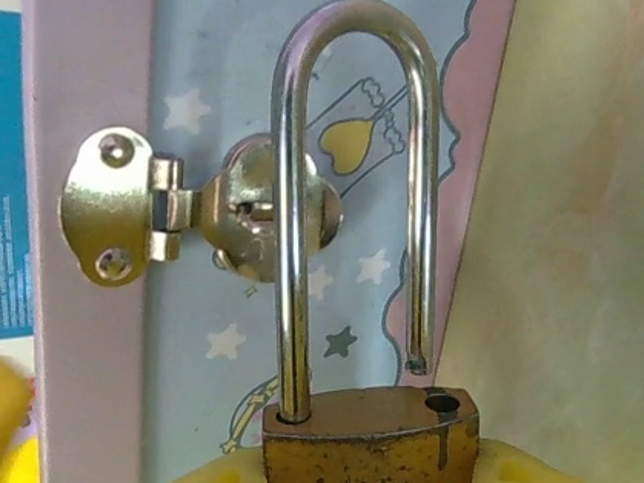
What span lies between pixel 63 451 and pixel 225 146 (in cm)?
6.1

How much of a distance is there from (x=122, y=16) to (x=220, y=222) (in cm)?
3.1

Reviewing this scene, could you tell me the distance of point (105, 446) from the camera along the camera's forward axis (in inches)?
4.24

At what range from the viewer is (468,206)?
0.112m

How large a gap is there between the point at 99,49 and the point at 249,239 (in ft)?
0.109

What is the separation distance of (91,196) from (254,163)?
0.024 m

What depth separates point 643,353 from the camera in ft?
0.263

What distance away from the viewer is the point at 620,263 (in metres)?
0.083

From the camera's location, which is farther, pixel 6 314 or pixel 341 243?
pixel 6 314

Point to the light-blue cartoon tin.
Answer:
[232, 62]

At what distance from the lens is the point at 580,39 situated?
0.089 meters

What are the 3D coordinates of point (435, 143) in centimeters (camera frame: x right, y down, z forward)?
(1.6, -1.4, 8.4)

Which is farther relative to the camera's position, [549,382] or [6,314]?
[6,314]

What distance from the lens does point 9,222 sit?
0.285 metres

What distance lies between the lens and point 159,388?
10.6 cm

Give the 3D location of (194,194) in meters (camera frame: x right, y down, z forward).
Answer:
(-0.019, -0.007, 0.091)

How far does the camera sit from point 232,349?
10.7cm

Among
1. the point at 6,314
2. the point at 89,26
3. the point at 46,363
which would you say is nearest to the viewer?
the point at 89,26
